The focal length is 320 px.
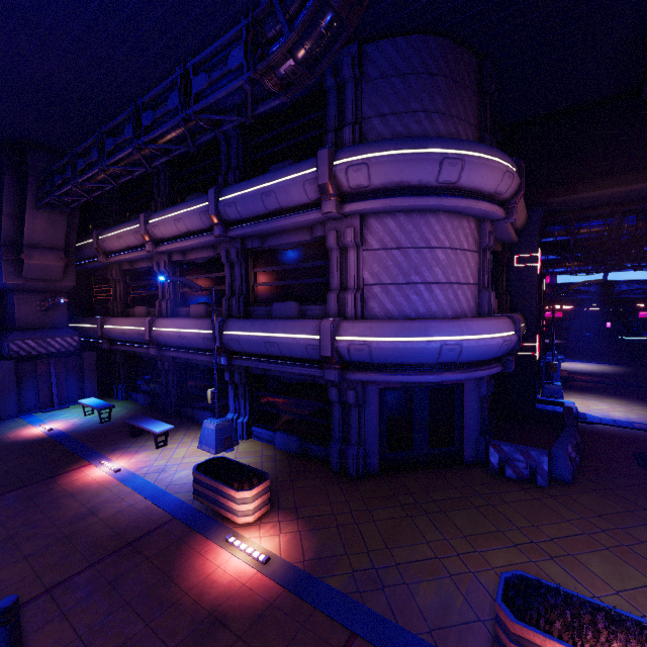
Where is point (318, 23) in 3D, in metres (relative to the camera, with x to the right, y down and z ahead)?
(-0.09, -5.84, 6.30)

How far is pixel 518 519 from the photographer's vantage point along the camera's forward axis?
7648 mm

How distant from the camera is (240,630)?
5125 mm

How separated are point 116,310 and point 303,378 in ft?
42.6

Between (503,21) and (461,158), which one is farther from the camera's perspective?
(503,21)

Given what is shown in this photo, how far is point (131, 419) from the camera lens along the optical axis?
508 inches

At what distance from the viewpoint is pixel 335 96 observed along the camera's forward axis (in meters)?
9.48

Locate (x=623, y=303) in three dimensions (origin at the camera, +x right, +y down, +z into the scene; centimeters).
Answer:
(4572, -301, 4934)

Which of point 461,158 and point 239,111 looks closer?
point 461,158

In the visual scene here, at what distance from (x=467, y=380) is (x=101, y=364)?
70.9 ft

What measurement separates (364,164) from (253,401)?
9184 millimetres

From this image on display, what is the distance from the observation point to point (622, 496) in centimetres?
845

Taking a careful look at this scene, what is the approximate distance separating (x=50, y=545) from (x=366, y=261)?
10065mm

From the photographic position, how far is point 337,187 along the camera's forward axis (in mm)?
8828

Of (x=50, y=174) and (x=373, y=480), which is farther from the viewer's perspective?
(x=50, y=174)

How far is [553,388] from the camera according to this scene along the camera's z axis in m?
16.1

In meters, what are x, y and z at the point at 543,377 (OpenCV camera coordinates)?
(11.89, 2.93, 17.50)

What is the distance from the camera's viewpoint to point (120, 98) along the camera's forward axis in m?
11.6

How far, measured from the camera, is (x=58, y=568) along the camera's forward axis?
21.0ft

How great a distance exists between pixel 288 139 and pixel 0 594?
13.2 m

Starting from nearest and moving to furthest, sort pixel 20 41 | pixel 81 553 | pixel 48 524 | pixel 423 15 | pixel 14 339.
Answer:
pixel 81 553 → pixel 48 524 → pixel 423 15 → pixel 20 41 → pixel 14 339

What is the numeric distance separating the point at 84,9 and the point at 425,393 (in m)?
13.8

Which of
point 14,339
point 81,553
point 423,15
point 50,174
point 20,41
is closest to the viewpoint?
point 81,553
